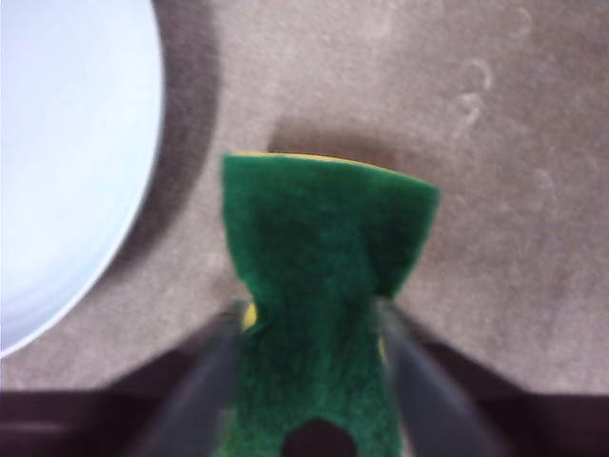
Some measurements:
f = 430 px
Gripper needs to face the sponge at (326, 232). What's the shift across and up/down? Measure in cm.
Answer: right by 0.5 cm, then up by 2.5 cm
